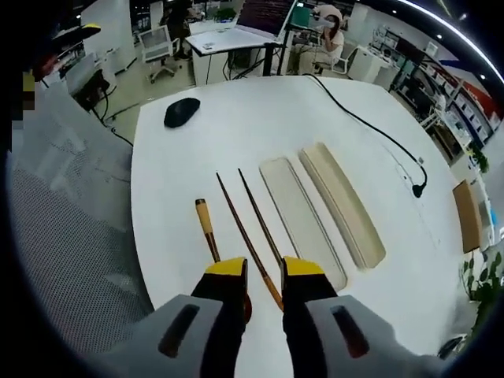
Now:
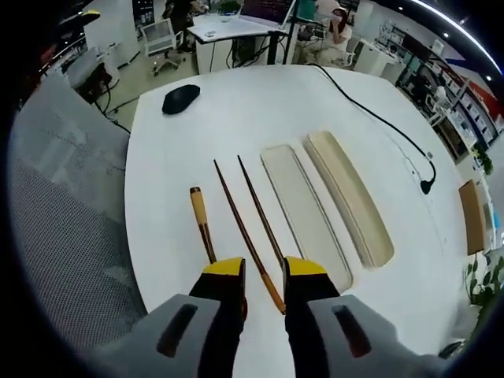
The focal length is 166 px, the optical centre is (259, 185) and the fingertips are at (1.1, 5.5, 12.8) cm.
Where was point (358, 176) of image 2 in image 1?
[350, 185]
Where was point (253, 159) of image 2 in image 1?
[252, 171]
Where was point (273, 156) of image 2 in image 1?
[271, 169]
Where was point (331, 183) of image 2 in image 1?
[325, 192]
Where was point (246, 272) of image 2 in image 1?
[249, 273]
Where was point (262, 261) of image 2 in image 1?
[263, 265]
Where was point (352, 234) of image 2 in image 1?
[345, 238]
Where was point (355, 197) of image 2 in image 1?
[347, 204]
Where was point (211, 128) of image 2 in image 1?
[212, 141]
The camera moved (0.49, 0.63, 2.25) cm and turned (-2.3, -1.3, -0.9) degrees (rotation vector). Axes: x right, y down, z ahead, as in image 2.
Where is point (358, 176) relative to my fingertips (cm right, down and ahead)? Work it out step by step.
Same point in image 1: (350, 185)
Lens distortion: too large to triangulate
Depth by eye ~ 26.0 cm
Right of the camera ~ 17.9 cm
Down from the camera ~ -1.6 cm
From the fingertips = (right, down, depth) - fingertips = (17.9, -1.6, 26.0) - (1.1, 5.5, 12.8) = (16.8, -7.1, 13.2) cm
Between the fingers? no
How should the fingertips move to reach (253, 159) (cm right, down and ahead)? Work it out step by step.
Same point in image 1: (252, 171)
Lens distortion: small
Without the rotation = (252, 171) rotated by (2.3, 1.3, 0.9) degrees = (256, 164)
Disparity in y = 164 - 159 = 5 px, too small to triangulate
Depth by eye ~ 26.8 cm
Right of the camera = (x - centre x) * depth / focal length = (253 - 259) * 26.8 / 166 = -1.0 cm
Down from the camera = (y - centre y) * depth / focal length = (159 - 185) * 26.8 / 166 = -4.2 cm
From the fingertips = (right, down, depth) - fingertips = (-1.0, -4.2, 26.8) - (1.1, 5.5, 12.8) = (-2.1, -9.7, 14.0) cm
Between the fingers? no
